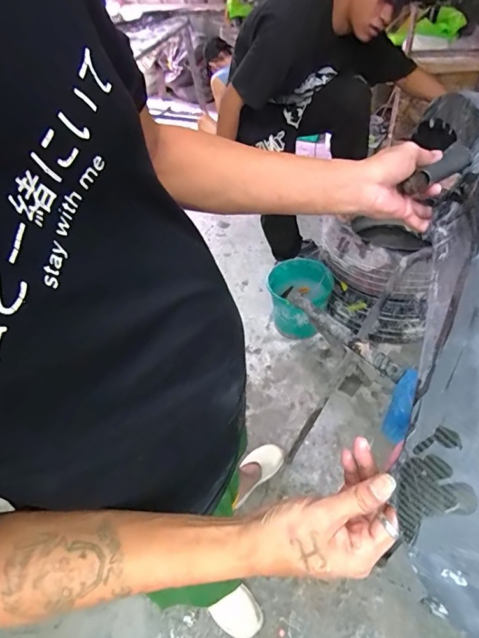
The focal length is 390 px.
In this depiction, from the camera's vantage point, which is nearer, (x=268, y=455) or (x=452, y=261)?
(x=452, y=261)

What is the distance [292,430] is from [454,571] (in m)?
1.26

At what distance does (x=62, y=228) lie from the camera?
0.22 metres

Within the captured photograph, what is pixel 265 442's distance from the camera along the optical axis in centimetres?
146.7

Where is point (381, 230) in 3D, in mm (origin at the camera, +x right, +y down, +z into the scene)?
(663, -411, 1797)

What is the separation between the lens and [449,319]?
0.35m

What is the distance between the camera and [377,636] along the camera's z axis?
1.05 m

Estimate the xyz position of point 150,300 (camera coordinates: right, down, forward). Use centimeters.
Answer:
(-6.4, -1.3, 27.8)

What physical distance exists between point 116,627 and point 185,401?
1.18 meters

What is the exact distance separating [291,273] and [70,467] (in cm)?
158.8

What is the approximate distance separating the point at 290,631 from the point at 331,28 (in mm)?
1851

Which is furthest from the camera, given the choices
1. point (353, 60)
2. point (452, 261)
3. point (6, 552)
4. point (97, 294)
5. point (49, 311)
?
point (353, 60)

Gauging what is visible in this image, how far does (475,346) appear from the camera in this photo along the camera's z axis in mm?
312

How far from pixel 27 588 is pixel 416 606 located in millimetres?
1186

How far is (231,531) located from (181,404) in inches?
4.38

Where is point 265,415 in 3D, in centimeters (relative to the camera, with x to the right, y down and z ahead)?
(10.4, 39.1, 156.1)

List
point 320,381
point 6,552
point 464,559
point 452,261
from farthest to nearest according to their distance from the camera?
point 320,381 → point 452,261 → point 6,552 → point 464,559

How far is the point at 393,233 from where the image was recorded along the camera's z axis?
1.79 m

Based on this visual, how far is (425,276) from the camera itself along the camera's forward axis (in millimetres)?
1403

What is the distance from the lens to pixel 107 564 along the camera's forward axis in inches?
11.83

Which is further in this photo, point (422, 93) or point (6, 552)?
point (422, 93)

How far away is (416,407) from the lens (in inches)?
12.42

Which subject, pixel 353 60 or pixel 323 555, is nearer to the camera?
pixel 323 555
